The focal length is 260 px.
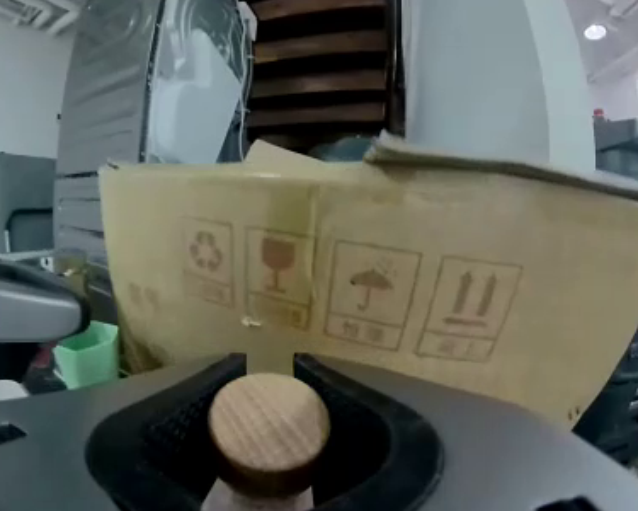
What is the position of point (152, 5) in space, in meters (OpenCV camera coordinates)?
(-0.436, -0.678, 0.417)

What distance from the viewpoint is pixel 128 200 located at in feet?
0.65

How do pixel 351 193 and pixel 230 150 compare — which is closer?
pixel 351 193

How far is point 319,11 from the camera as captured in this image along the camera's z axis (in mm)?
1093

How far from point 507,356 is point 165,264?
0.865 ft

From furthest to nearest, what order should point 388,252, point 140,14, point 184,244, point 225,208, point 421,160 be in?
1. point 140,14
2. point 184,244
3. point 225,208
4. point 388,252
5. point 421,160

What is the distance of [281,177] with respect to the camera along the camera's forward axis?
0.15 meters

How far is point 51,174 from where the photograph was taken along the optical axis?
124.7 centimetres

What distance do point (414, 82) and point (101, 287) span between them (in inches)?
76.02

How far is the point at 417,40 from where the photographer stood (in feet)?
3.84

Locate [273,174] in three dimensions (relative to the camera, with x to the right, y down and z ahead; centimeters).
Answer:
(-2.7, -4.9, 14.8)

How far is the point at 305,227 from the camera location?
0.15 m

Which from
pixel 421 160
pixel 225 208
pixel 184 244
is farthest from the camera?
pixel 184 244

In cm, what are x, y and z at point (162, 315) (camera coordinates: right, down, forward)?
(-15.2, 6.3, 22.5)

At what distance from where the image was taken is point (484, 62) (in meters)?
0.47

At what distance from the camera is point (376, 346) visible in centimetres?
16.3

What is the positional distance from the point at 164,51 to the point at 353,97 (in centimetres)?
152.2

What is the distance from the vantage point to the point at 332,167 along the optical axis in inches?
5.53

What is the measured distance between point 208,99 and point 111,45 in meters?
0.36

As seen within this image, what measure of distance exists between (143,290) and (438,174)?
271 mm

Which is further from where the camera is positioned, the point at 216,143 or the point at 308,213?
the point at 216,143

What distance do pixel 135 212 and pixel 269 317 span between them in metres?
0.16

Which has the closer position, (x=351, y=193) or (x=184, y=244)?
(x=351, y=193)
